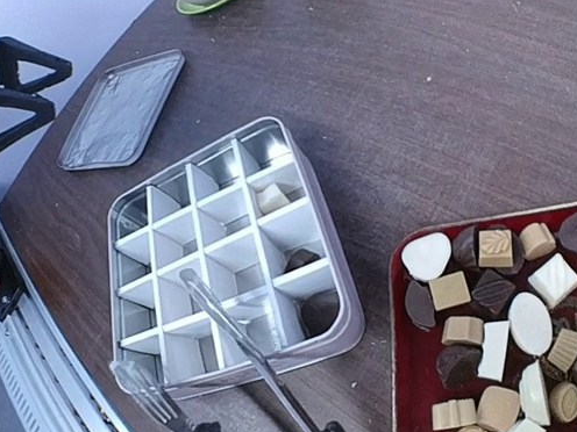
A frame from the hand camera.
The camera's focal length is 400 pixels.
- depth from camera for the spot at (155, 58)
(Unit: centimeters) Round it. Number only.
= 53
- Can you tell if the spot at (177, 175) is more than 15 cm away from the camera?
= Yes.
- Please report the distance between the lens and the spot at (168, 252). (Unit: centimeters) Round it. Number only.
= 32
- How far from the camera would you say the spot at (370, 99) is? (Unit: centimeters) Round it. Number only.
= 35
